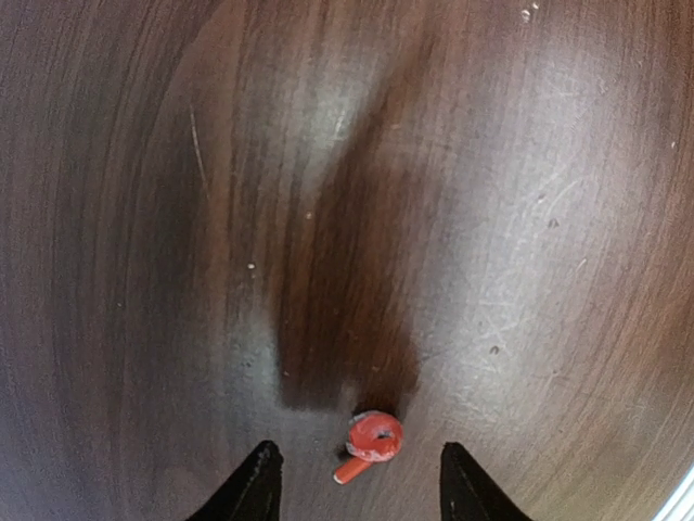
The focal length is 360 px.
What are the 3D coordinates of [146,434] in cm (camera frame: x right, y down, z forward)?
(-8.4, 6.6, 12.1)

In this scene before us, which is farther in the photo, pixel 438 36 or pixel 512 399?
pixel 512 399

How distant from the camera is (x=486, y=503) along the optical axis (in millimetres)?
61

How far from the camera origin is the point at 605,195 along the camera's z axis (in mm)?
94

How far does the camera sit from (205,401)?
0.115 m

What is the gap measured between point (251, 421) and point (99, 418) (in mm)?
74

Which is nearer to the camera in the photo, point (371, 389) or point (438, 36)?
point (438, 36)

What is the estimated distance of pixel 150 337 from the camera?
0.109 metres

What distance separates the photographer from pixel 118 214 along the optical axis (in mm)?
99

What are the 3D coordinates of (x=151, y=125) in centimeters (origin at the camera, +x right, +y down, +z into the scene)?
(-6.2, -4.4, 9.2)

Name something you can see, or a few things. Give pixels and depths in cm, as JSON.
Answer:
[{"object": "tiny red earbud", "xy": [373, 439], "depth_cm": 10.8}]

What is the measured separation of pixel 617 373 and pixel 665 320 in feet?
0.094

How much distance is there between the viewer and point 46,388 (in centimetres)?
11.8

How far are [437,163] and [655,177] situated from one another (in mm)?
79

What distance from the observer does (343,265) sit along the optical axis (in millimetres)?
102

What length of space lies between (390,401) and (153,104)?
0.119 meters

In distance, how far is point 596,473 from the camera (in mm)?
124
